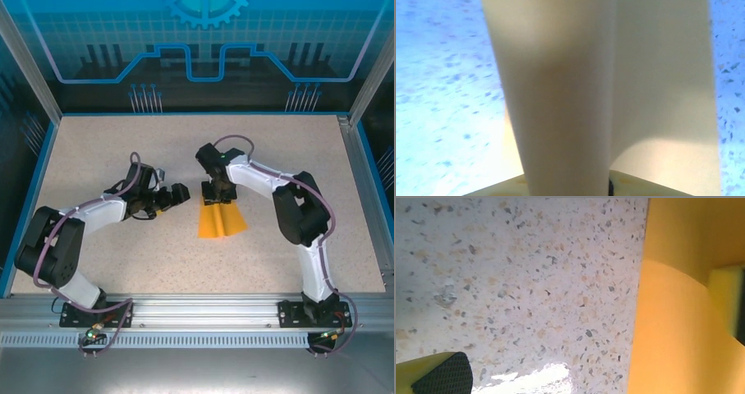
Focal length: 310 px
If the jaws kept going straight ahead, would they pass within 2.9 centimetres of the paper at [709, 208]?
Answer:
No
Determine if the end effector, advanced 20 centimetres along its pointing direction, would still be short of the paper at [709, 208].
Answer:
No
